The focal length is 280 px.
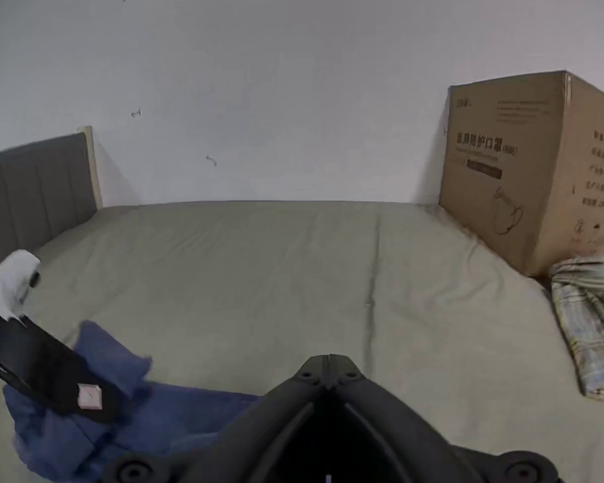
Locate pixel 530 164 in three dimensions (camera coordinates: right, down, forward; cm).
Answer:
(54.9, -19.1, 51.8)

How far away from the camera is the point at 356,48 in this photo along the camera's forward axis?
0.858 metres

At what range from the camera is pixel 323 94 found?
93.7cm

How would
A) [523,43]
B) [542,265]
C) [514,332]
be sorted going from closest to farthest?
[514,332] < [542,265] < [523,43]

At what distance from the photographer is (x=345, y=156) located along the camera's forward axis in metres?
1.026

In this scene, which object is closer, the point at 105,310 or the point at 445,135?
the point at 105,310

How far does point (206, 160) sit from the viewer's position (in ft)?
3.442

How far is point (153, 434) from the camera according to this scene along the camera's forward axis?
22.1 centimetres

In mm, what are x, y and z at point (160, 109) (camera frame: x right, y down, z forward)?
(-572, -519, 966)

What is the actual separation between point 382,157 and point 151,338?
3.143ft

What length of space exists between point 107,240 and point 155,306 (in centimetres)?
44.8

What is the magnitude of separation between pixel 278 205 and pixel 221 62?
1.938ft

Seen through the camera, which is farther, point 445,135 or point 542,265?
point 445,135

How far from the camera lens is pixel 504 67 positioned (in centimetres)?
80.9

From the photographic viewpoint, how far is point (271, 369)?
1.137 ft

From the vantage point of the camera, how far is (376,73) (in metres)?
0.892

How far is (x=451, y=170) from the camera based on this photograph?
96.0 cm

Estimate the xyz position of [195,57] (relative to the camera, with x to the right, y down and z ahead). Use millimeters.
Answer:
(-419, -692, 884)

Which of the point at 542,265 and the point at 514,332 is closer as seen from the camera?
the point at 514,332

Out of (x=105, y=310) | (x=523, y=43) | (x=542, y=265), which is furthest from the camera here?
(x=523, y=43)

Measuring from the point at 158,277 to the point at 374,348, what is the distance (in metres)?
0.454

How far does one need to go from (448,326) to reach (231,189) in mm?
927

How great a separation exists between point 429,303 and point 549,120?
1.657 feet
